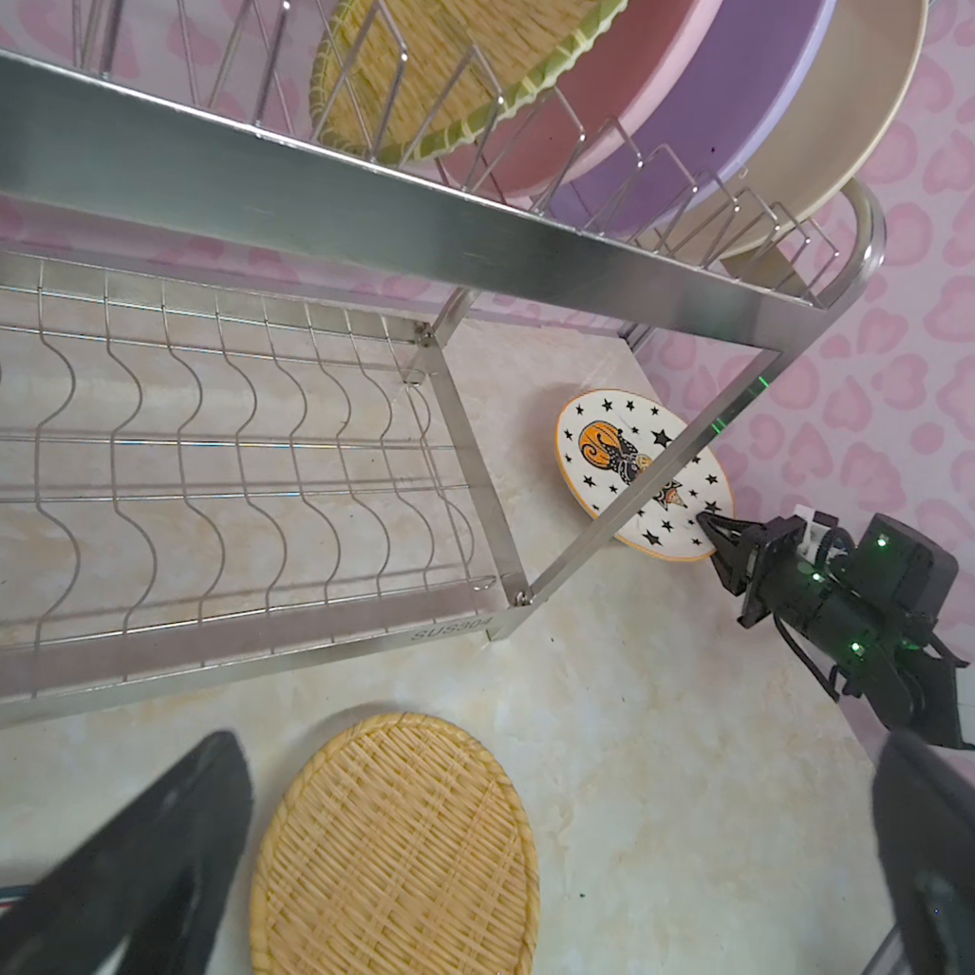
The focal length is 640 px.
Relative to the hand, does the yellow woven plate located at (398, 873) fall on the left or right? Reply in plain English.
Answer: Hmm, left.
Which way, and how far, should the hand shift sideways to be centered on the pink plate located at (631, 66), in centimetres? Reply in plain English.
Answer: For the pink plate located at (631, 66): 2.6 centimeters right.
Find the depth of the yellow woven plate located at (398, 873). Report lengths in centimetres. Reply in plain English.
Answer: About 38.9 centimeters.
